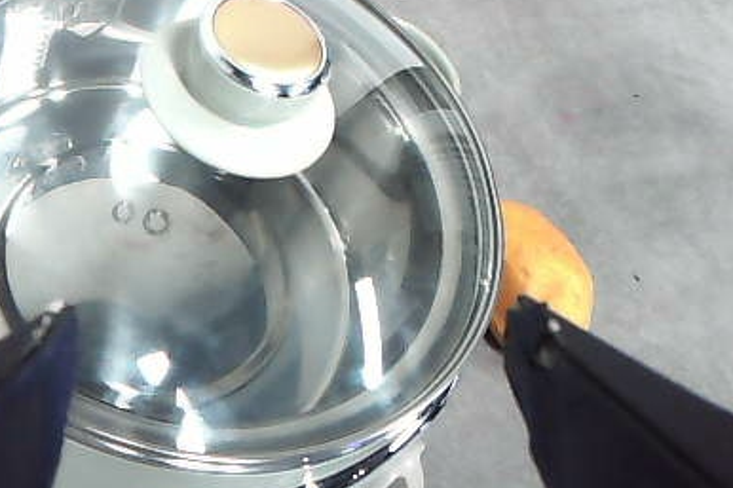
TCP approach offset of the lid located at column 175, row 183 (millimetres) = 285
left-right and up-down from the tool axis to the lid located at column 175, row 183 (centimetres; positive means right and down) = (-5.9, 9.3)
